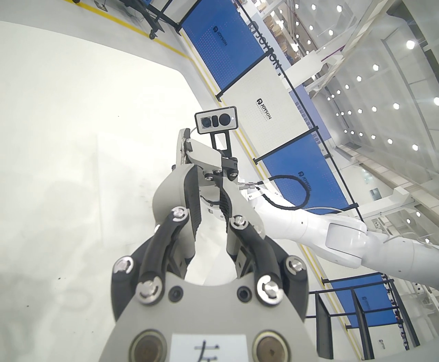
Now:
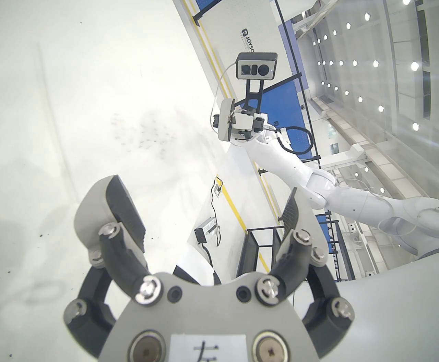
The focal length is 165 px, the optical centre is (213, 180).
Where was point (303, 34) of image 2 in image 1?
[316, 93]
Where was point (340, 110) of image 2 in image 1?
[371, 154]
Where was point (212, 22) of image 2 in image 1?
[231, 97]
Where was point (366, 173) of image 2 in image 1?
[419, 219]
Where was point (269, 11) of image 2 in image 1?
[279, 82]
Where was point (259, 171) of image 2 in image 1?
hidden
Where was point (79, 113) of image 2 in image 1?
[116, 180]
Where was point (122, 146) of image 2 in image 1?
[146, 203]
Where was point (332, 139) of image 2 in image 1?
[369, 184]
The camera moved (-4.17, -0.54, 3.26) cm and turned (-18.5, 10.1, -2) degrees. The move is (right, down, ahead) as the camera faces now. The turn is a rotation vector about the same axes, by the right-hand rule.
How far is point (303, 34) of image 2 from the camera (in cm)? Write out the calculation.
In image 1: (316, 93)
Lens distortion: too large to triangulate
Depth ≈ 551.8 cm
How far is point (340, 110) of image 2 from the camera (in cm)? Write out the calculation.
In image 1: (371, 154)
Lens distortion: too large to triangulate
Depth ≈ 585.6 cm
